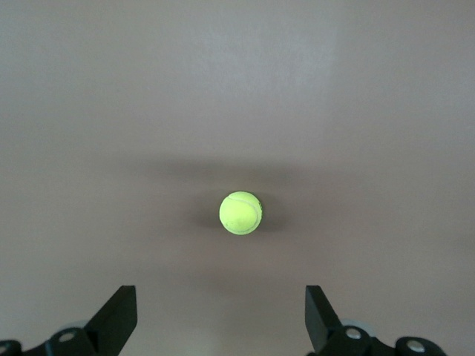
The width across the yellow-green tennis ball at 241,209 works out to six centimetres.
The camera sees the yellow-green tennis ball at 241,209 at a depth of forty-three centimetres.
